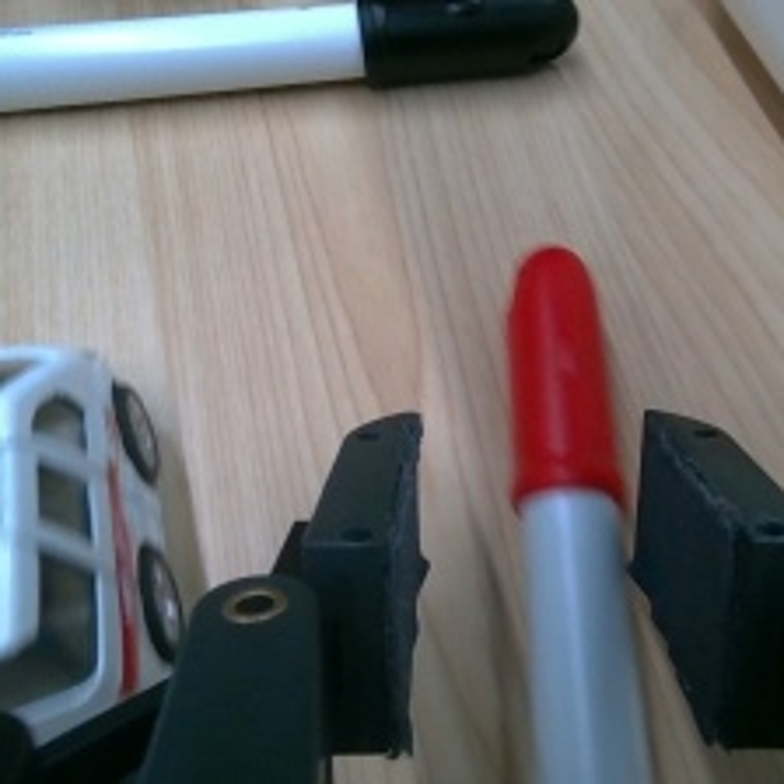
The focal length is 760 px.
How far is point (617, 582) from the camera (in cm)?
9.5
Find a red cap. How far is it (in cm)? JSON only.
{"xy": [558, 369], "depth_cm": 12.4}
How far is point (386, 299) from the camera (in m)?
0.14
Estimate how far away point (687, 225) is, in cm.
15.3
